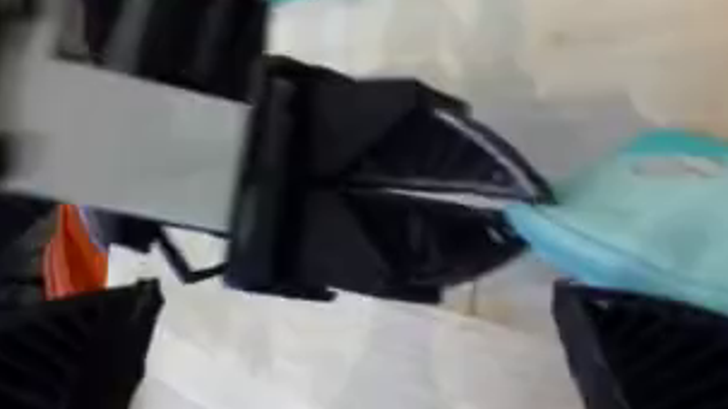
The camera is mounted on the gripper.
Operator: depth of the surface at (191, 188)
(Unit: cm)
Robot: roughly 36.6 cm
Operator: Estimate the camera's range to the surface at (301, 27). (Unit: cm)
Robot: roughly 65.3 cm
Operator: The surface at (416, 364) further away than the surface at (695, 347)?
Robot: yes
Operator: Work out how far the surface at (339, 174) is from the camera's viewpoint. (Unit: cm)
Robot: roughly 35.5 cm
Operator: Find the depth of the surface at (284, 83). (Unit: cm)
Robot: roughly 36.6 cm
